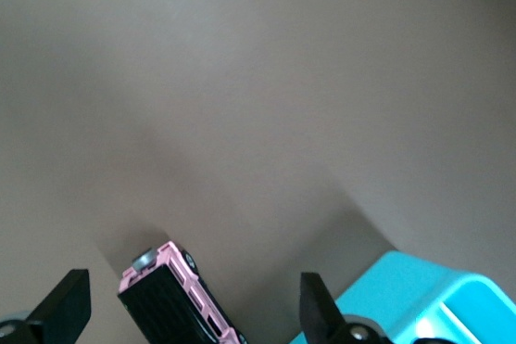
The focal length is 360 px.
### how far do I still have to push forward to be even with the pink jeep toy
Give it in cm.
9.2 centimeters

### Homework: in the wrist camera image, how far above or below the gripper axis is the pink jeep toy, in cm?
down by 6.3 centimeters

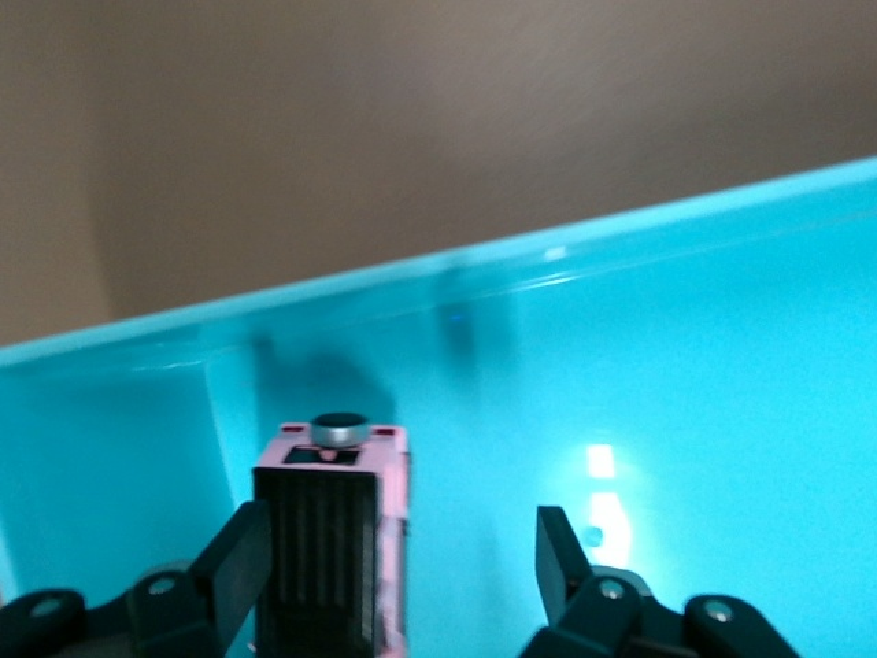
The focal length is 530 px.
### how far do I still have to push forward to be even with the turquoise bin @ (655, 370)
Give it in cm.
5.2 centimeters

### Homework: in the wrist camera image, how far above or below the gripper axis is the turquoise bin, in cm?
up by 3.8 centimeters

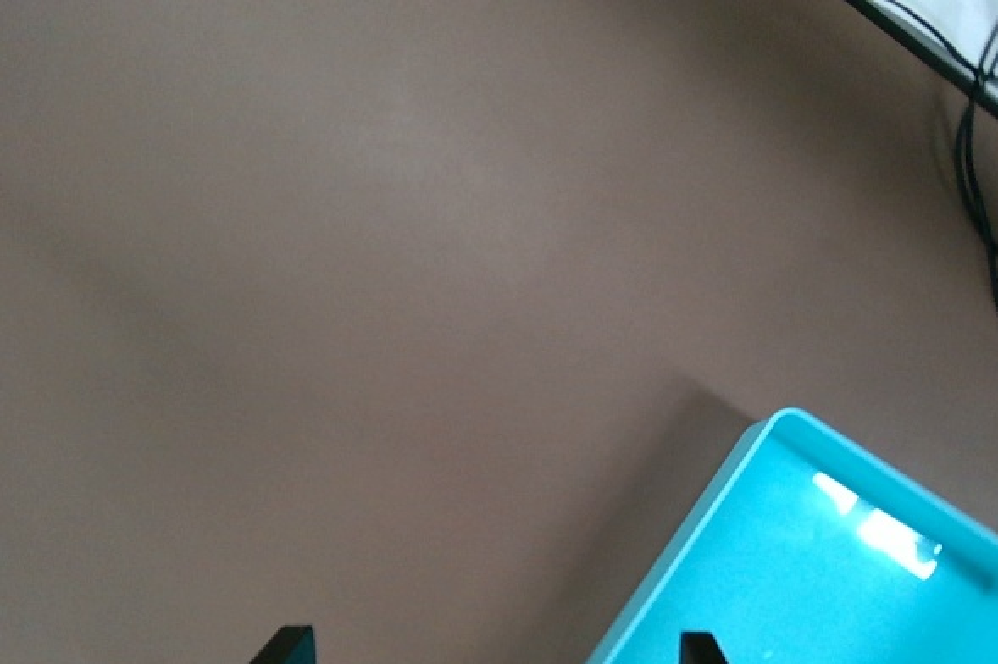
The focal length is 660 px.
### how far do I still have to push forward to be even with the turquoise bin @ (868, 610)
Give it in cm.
32.4 centimeters

